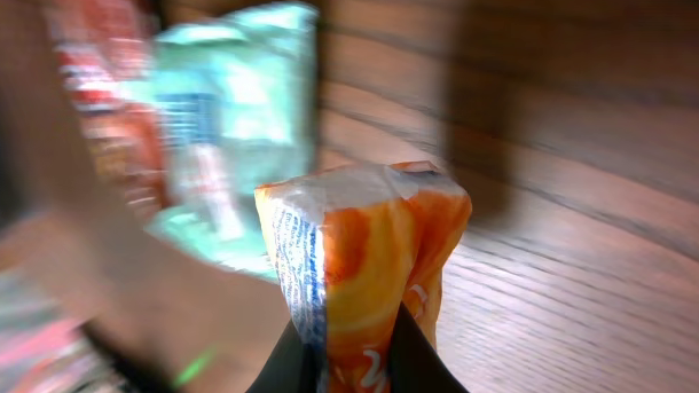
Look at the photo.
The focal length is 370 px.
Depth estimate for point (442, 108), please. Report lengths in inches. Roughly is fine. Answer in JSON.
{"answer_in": 5}
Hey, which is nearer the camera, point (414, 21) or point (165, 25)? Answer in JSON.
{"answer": "point (414, 21)"}
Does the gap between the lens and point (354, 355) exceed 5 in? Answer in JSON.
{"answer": false}
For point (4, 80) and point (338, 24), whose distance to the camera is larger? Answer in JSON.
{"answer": "point (4, 80)"}
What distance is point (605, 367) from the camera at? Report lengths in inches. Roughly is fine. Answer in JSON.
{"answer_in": 5}
